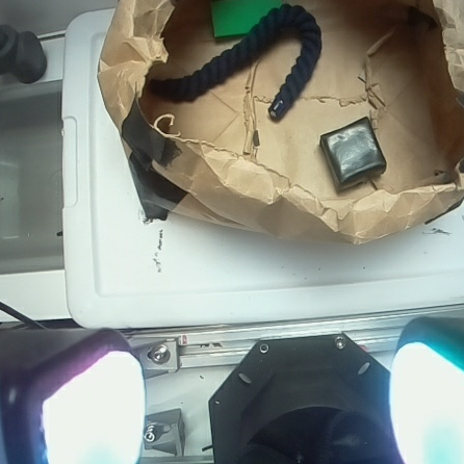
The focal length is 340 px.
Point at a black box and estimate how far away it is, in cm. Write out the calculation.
Position in the image: (352, 155)
Opposite edges: (342, 128), (363, 181)
Size in the image = √((363 - 342)² + (181 - 128)²) = 57 px
Actual size ≈ 4.7 cm
Depth = focal length · actual size / size in the image = 340 · 4.7 / 57 = 28.0 cm
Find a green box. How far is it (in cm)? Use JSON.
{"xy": [245, 13], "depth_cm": 29.2}
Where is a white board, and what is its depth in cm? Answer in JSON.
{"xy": [284, 276], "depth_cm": 29.1}
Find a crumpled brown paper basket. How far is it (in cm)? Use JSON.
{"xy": [284, 198], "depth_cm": 17.5}
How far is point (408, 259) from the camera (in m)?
0.287
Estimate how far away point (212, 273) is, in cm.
29.5
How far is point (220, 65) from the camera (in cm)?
29.1
